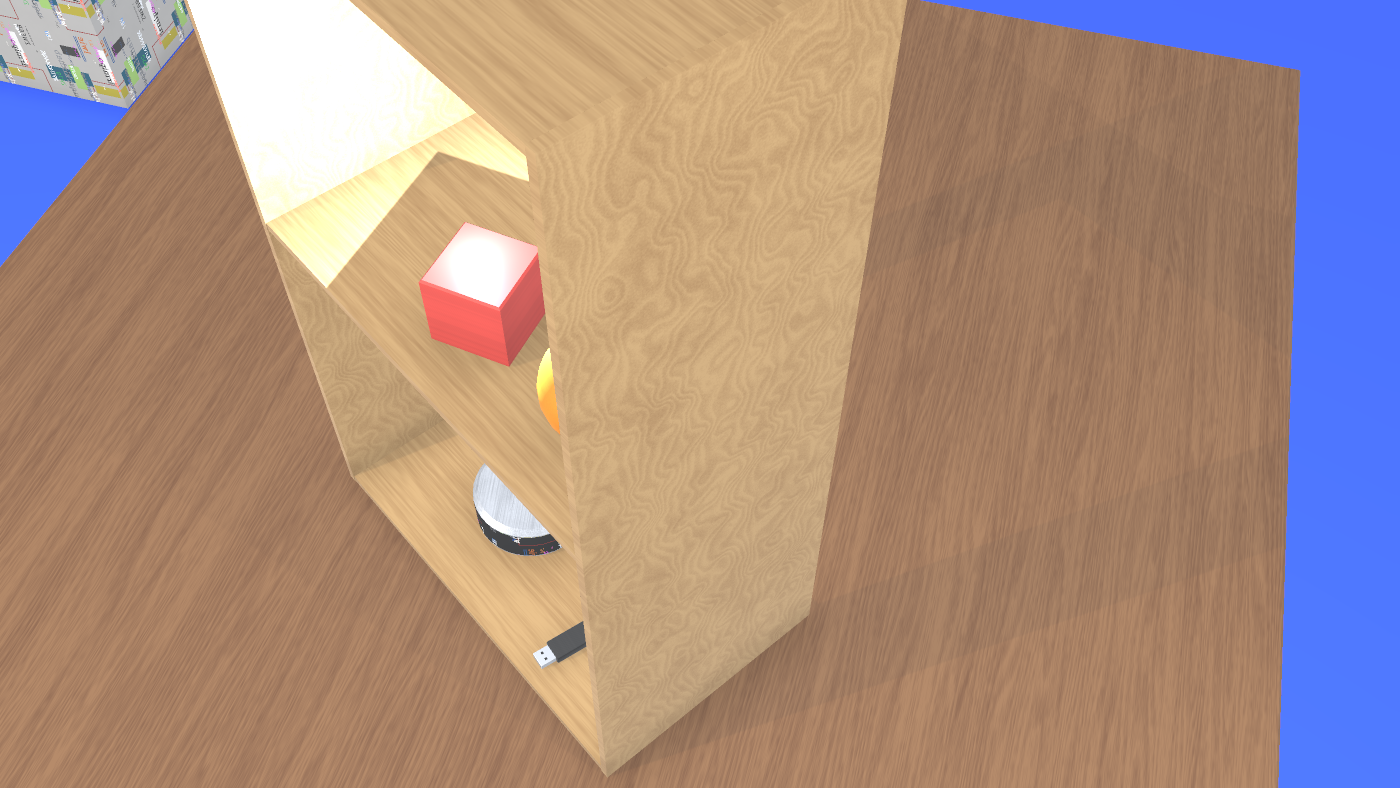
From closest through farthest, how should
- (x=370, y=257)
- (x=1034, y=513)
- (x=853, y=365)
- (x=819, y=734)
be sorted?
(x=370, y=257) → (x=819, y=734) → (x=1034, y=513) → (x=853, y=365)

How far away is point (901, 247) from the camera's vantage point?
3.944 feet

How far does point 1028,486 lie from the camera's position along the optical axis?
105.0 cm

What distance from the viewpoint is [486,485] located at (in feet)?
3.267

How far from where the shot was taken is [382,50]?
2.616 feet

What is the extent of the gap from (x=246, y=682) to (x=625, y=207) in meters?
0.586

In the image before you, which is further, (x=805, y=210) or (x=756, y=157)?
(x=805, y=210)

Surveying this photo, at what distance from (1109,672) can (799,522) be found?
27.7 cm

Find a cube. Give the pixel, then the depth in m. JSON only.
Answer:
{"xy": [484, 294], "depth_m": 0.721}

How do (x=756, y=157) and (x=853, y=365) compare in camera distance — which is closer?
(x=756, y=157)

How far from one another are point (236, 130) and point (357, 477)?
0.351m

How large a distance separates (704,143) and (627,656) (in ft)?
1.228

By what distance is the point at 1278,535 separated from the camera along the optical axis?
3.364ft

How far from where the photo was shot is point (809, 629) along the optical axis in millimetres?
973

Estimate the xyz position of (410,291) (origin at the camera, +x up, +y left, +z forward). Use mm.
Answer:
(60, 169, 788)

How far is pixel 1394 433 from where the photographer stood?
7.034 ft

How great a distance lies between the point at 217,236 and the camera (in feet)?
3.940

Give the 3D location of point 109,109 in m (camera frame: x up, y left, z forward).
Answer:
(0.542, 1.126, 2.572)
